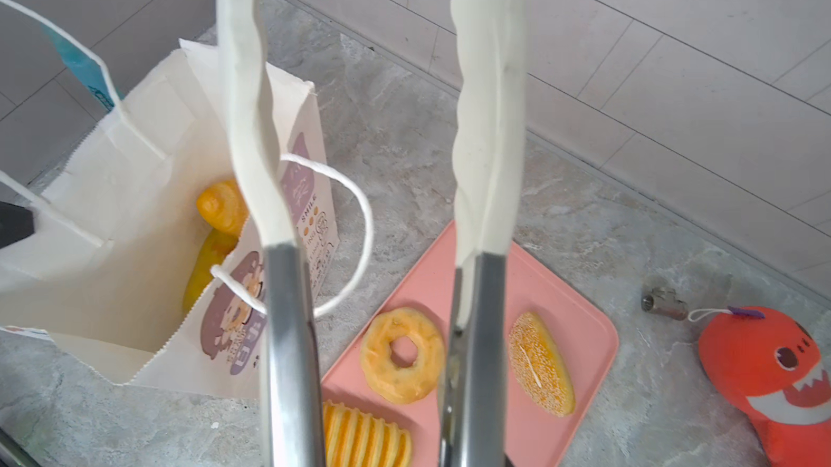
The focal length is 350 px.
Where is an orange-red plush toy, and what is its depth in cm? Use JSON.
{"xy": [760, 357], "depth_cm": 39.6}
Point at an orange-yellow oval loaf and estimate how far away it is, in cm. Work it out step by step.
Pixel: (535, 362)
Opposite edges: (516, 378), (560, 356)
Size in the image = sqrt((560 - 516)^2 + (378 - 356)^2) = 49 px
Physical size: about 5.5 cm
Distance = focal length * physical size / size in the image = 350 * 5.5 / 49 = 39.3 cm
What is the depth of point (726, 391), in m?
0.42
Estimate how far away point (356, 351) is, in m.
0.45
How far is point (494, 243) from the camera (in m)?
0.08
